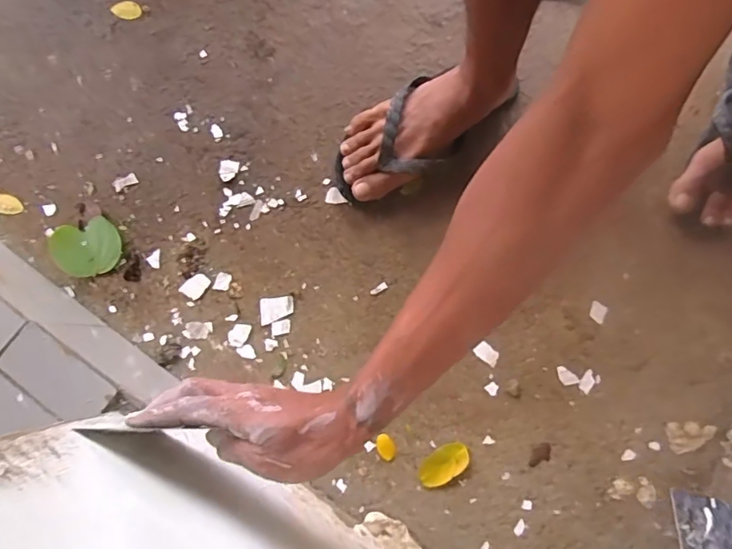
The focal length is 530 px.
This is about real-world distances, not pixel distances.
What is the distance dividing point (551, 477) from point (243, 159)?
485 mm

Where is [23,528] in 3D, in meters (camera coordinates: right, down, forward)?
(-0.146, 0.109, 0.228)

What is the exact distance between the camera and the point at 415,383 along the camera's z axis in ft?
1.172

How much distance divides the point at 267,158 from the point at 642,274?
1.457ft

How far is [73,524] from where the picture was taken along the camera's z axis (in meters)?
0.257

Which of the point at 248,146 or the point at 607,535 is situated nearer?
the point at 607,535

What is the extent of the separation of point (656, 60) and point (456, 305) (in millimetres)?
167

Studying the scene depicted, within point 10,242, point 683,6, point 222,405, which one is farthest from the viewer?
point 10,242

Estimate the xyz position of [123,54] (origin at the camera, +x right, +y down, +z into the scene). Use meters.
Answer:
(-0.291, -0.264, 0.641)

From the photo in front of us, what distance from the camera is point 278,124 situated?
62.5 cm

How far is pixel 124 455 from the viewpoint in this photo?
1.194 feet

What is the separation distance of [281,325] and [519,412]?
0.273 metres

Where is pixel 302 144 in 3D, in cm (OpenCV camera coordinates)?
(-7.4, -15.1, 62.1)

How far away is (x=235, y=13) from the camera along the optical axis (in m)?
0.656

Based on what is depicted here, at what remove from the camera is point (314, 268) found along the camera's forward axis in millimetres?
596

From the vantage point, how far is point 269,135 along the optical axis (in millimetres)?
623

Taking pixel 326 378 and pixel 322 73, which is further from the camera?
pixel 322 73

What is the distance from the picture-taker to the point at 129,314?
587mm

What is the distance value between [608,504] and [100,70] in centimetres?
74.8

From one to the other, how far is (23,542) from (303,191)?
449 millimetres

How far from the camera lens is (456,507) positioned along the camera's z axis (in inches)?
21.74

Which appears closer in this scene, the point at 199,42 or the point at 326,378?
the point at 326,378

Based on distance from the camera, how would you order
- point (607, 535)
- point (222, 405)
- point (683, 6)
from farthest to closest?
point (607, 535) > point (222, 405) > point (683, 6)
